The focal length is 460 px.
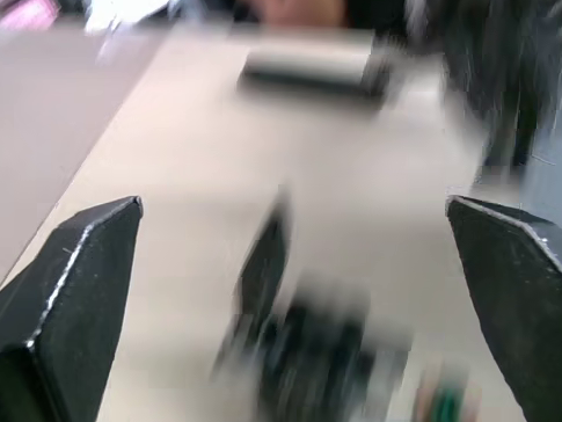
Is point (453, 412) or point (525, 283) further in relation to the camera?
point (453, 412)

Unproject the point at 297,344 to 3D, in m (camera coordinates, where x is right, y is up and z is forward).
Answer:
(0.007, -0.060, 0.212)

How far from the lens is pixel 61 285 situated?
64mm

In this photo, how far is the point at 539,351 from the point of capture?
7.5 cm

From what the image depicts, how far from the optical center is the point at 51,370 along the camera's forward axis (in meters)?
0.061

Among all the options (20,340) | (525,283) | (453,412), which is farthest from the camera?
(453,412)

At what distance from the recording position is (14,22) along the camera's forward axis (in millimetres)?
705

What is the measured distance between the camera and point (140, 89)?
514 mm

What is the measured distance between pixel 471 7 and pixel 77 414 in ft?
0.686

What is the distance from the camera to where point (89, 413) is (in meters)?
0.072

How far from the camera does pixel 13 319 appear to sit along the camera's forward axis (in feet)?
0.195

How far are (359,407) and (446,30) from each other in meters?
0.172

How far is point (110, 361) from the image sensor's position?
8.1cm

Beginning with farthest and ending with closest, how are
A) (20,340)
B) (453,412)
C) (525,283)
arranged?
(453,412) → (525,283) → (20,340)

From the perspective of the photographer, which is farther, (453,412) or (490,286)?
(453,412)

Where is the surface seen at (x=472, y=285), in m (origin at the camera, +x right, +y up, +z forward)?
(0.039, -0.015, 0.096)

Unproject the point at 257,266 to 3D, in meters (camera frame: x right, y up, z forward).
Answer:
(-0.010, -0.022, 0.192)

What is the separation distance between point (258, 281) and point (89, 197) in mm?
232

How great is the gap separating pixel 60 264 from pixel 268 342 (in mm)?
157

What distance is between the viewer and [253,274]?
19.1cm
